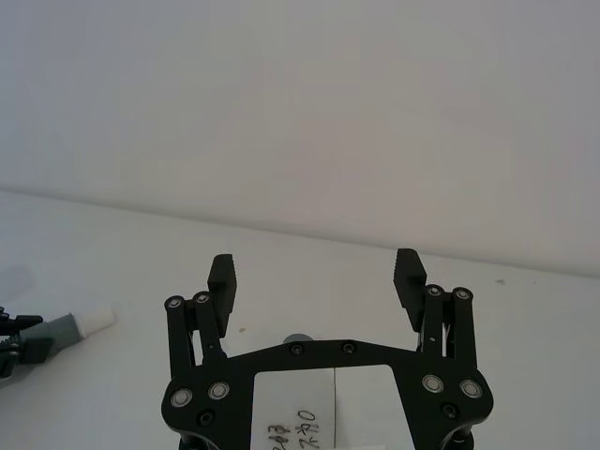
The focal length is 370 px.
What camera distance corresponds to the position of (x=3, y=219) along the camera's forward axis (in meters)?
0.54

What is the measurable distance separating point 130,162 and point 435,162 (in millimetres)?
419

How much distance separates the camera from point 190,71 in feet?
1.46

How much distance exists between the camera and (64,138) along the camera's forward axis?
0.53 m

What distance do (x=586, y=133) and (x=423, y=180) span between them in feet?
0.58

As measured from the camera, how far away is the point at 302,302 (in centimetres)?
43.4

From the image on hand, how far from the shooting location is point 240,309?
0.42 m

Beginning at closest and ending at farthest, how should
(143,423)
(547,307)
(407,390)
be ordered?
(407,390) < (143,423) < (547,307)

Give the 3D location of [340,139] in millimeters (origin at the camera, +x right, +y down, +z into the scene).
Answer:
(48, -105, 452)

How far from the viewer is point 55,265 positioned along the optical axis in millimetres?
465

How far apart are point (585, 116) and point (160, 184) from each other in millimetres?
536

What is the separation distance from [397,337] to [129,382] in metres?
0.26

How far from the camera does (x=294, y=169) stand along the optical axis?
1.596 feet

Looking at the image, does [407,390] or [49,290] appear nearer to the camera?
[407,390]

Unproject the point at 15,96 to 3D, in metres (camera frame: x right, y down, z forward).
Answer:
(-0.395, -0.178, 0.504)

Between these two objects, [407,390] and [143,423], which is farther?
[143,423]

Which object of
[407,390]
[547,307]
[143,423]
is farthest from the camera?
[547,307]

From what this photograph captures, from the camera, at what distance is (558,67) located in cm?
36.6

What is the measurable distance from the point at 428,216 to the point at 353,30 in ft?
0.80

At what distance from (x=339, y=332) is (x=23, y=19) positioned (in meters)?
0.53

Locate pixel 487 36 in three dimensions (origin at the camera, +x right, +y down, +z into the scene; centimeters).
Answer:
(18.5, -18.8, 36.2)

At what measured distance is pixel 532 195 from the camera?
44.3 cm

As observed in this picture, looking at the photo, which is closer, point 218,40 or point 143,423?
point 143,423
